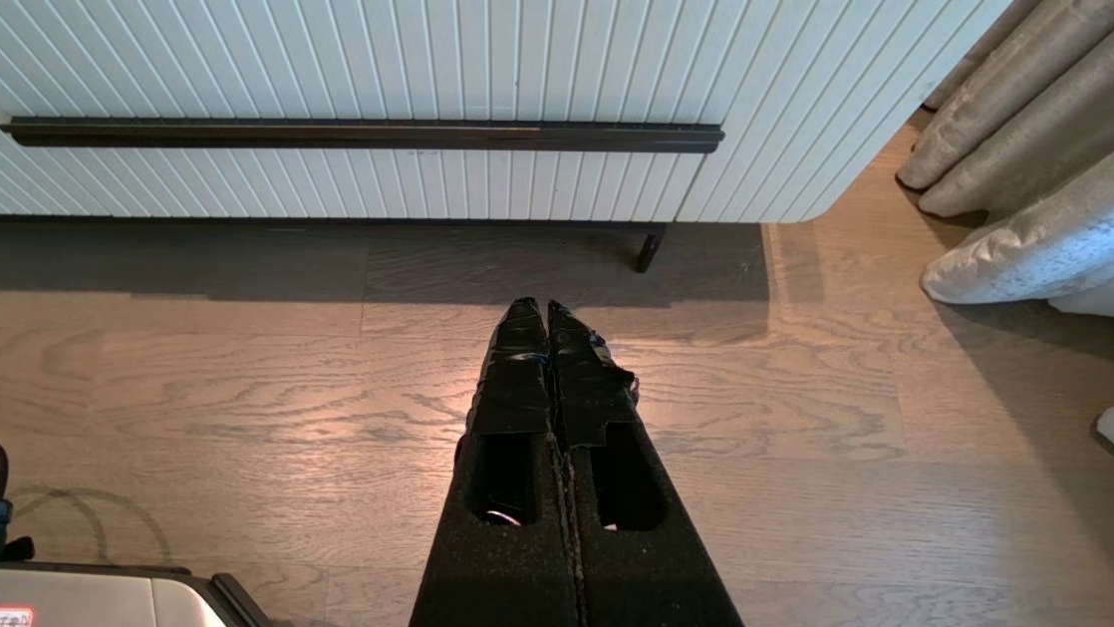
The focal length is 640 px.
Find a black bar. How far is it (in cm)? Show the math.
Pixel: (35, 131)
Endpoints: (3, 131), (721, 138)
Size in the image = sqrt((721 - 3)**2 + (138 - 131)**2) = 718 px
Physical size ~ 59.2 cm
Depth = focal length * physical size / size in the image = 640 * 59.2 / 718 = 52.8 cm
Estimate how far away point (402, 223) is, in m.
0.79
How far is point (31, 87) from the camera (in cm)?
49.7
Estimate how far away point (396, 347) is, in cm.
75.0
